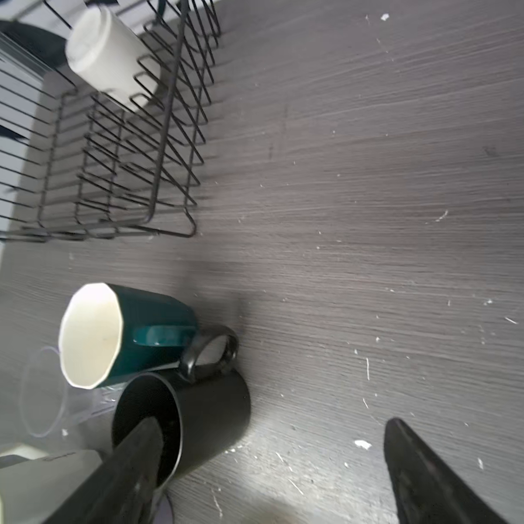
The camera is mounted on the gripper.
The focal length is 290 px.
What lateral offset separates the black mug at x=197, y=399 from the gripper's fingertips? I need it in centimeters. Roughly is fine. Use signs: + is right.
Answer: -6
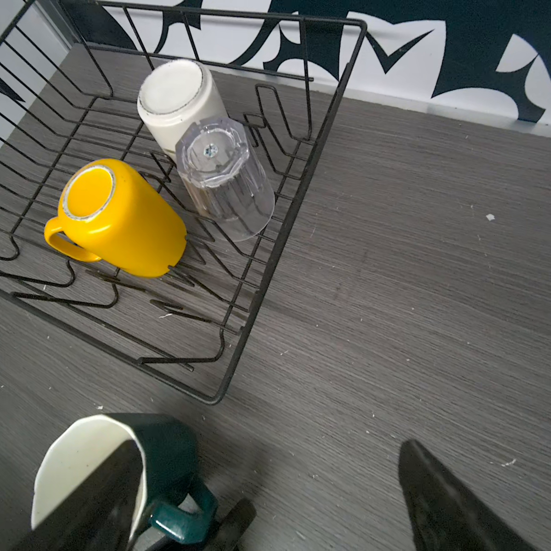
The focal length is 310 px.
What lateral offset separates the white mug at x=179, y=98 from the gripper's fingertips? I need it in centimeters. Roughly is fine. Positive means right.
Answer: -9
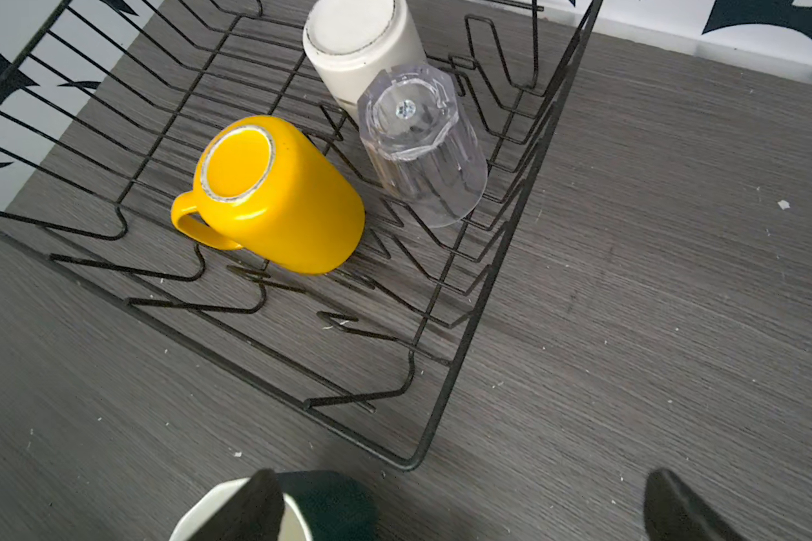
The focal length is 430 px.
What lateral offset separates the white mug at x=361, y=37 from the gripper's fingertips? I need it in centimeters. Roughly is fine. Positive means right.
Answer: -8
